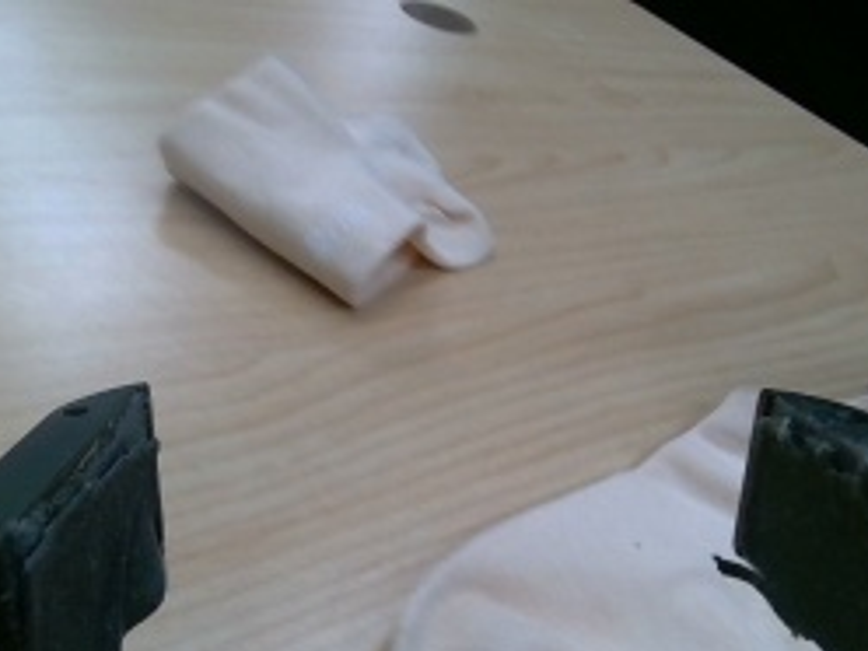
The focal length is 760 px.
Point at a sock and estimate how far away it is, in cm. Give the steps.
Location: (330, 183)
Edges: (216, 96), (445, 268)
Size in pixels = √((445 − 216)² + (268 − 96)²) = 286 px
True size ≈ 8.9 cm
Distance = focal length × true size ÷ size in pixels = 760 × 8.9 ÷ 286 = 23.7 cm
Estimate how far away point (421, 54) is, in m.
0.400
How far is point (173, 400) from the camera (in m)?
0.181
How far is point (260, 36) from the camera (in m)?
0.359
